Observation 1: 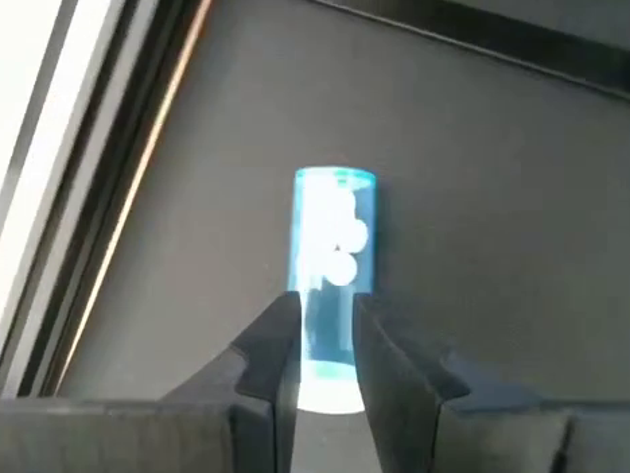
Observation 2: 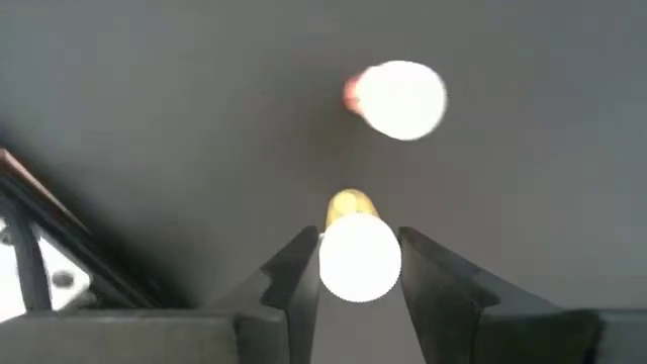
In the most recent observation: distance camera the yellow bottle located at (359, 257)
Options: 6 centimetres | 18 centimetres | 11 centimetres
11 centimetres
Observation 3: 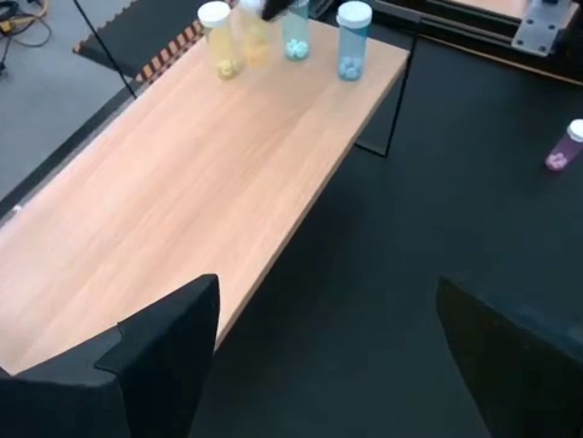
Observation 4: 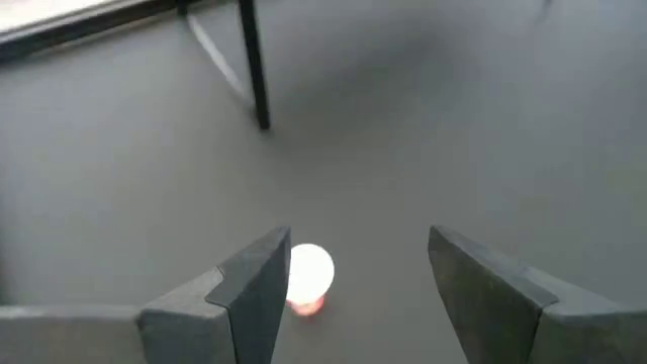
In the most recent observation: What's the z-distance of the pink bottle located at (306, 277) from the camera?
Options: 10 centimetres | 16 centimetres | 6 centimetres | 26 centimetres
16 centimetres
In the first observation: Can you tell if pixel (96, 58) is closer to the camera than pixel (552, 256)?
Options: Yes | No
No
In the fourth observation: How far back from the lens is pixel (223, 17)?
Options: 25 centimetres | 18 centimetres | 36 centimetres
36 centimetres
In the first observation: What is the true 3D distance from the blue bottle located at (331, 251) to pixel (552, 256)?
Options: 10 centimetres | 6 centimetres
6 centimetres
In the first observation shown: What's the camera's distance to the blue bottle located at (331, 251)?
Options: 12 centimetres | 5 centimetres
12 centimetres
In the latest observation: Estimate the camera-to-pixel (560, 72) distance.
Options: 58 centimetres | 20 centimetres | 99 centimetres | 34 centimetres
34 centimetres
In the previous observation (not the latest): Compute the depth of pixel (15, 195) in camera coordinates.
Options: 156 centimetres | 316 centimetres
156 centimetres
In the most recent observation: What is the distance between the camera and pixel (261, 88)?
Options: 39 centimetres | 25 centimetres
25 centimetres
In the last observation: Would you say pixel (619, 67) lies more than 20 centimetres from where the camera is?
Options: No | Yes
Yes
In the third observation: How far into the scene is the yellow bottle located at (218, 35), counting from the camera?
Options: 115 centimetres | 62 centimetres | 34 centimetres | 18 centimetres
34 centimetres
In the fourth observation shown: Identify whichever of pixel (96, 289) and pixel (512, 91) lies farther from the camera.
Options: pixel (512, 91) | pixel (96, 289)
pixel (512, 91)
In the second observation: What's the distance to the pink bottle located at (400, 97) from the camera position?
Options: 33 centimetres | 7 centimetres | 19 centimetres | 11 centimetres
11 centimetres
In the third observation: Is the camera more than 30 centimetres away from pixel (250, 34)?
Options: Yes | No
Yes
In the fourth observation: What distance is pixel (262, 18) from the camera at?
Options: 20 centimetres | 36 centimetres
36 centimetres
